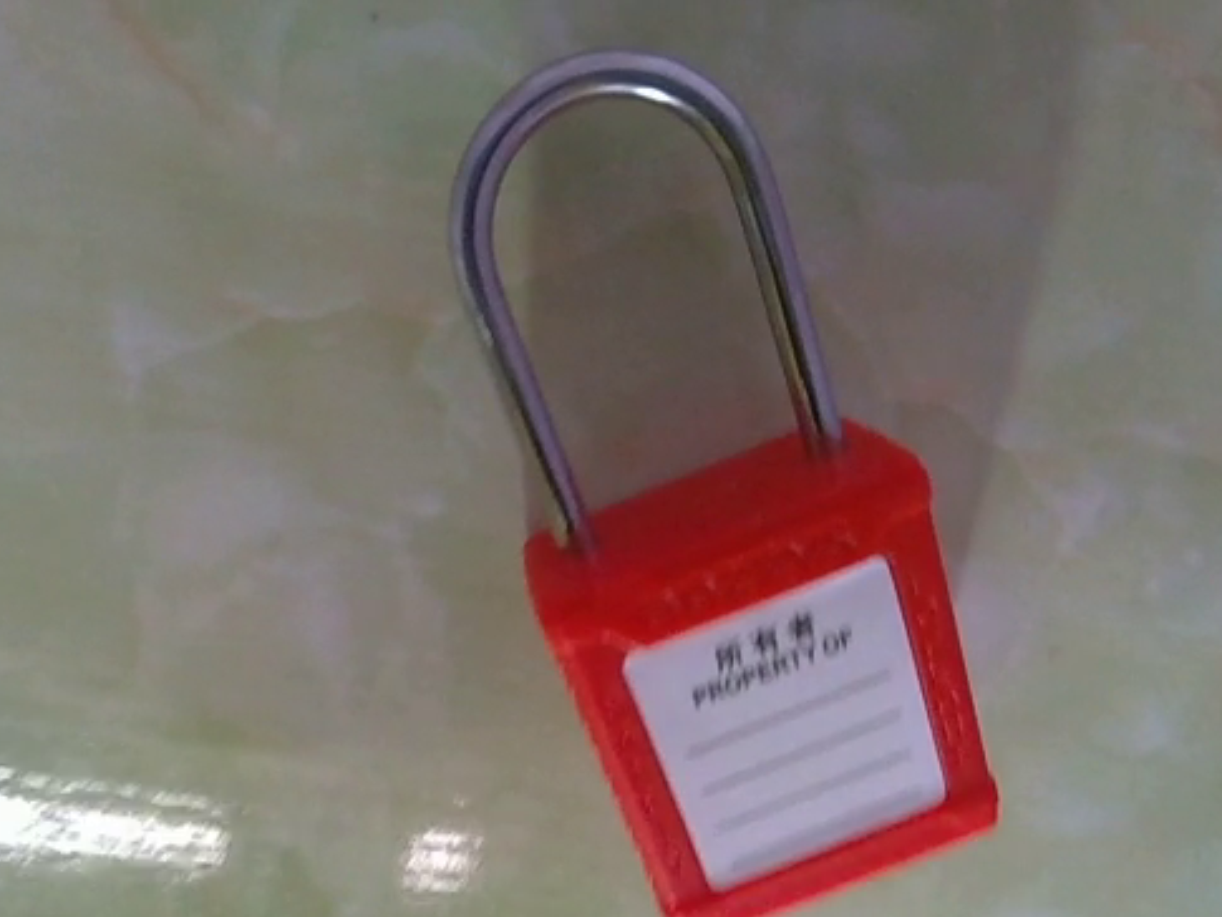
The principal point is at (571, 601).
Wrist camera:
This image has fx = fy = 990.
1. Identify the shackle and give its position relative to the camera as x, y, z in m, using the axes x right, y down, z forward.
(0.002, -0.046, 0.086)
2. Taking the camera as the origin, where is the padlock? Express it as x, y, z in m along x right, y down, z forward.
(0.017, 0.002, 0.093)
